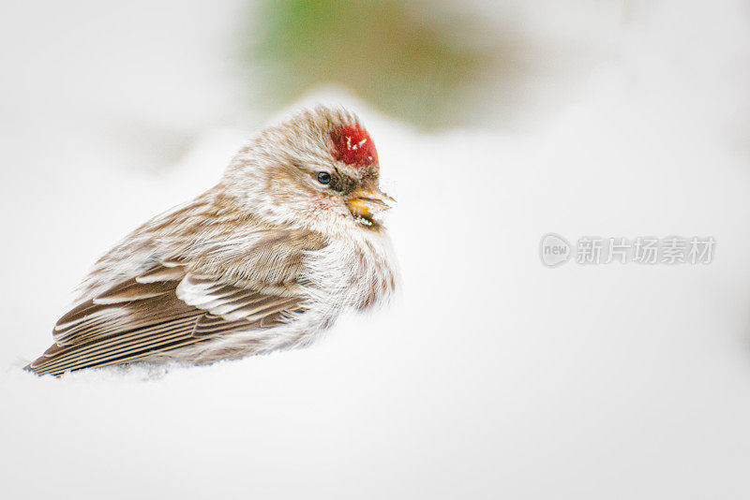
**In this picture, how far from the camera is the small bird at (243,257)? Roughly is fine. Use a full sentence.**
In this image, the depth of the small bird at (243,257) is roughly 15 cm.

